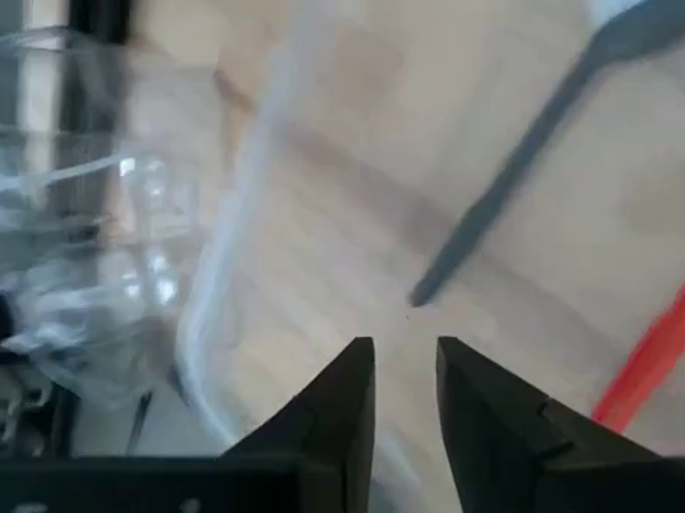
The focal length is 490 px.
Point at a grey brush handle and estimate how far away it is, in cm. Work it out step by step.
Location: (483, 213)
Edges: (417, 306), (598, 51)
Apparent size = √((598 - 417)² + (306 - 51)²) = 313 px
Real size ≈ 16.6 cm
Depth = focal length × real size / apparent size = 490 × 16.6 / 313 = 26.0 cm
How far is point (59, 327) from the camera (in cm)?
33.3
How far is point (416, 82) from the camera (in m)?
0.278
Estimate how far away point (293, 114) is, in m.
0.337
